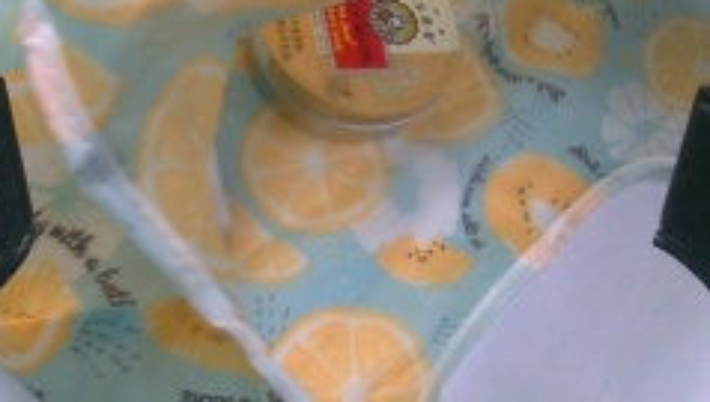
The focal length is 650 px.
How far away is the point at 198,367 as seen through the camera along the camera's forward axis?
16.4cm

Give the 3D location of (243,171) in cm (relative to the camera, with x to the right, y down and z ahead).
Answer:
(-3.6, -1.0, 20.3)

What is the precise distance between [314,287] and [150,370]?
55 mm

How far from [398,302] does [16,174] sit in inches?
5.58

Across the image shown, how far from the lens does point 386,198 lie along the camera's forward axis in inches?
8.49

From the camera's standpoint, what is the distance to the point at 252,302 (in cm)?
18.8

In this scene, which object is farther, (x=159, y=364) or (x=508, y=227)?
(x=508, y=227)

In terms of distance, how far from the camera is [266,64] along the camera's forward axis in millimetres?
199

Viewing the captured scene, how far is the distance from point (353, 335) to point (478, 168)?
0.08 meters

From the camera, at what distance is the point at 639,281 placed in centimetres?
23.7

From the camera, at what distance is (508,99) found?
0.808 ft

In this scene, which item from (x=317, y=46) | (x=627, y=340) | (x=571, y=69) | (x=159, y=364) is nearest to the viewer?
(x=159, y=364)

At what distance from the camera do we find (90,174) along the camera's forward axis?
0.391 ft

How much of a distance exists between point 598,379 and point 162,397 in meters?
0.14

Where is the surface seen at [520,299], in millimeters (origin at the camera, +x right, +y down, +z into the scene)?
(54, 32, 220)

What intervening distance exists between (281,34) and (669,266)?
0.16 m

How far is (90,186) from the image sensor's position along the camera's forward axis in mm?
120

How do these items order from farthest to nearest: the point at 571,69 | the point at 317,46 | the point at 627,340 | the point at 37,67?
1. the point at 571,69
2. the point at 627,340
3. the point at 317,46
4. the point at 37,67

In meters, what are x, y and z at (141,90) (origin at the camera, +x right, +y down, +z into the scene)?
(-0.042, -0.022, 0.123)

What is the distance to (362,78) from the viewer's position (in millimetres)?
204

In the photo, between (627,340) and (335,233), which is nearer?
(335,233)

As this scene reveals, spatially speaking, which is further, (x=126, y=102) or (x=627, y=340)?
(x=627, y=340)
